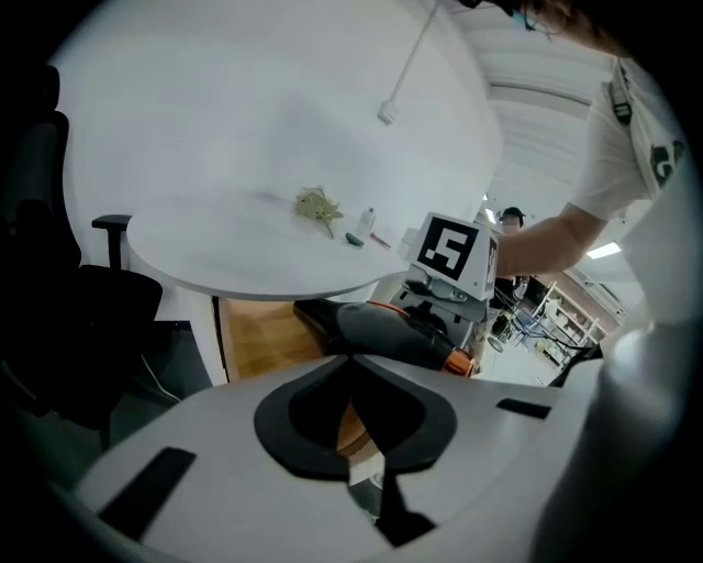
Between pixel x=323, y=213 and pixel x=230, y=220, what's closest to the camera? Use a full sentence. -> Of the two, pixel x=323, y=213 and pixel x=230, y=220, the one nearest the camera is pixel x=230, y=220.
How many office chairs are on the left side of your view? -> Just one
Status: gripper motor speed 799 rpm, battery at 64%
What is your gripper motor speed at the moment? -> My gripper motor speed is 799 rpm.
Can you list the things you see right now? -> I see a white table with a few small items on it, a black office chair, a person in a white T-shirt, a device with a black-and-white marker, and my gripper.
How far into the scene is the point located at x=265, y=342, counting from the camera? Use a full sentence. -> The camera is separated from the point located at x=265, y=342 by 33.3cm.
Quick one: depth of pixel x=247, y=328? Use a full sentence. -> From where the picture was taken, pixel x=247, y=328 is about 33.2cm away.
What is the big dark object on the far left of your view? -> It is a black office chair with an armrest.
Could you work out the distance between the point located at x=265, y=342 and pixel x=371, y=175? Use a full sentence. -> The distance of the point located at x=265, y=342 from pixel x=371, y=175 is about 84.9cm.
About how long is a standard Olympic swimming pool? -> An Olympic swimming pool is 50 metres long.
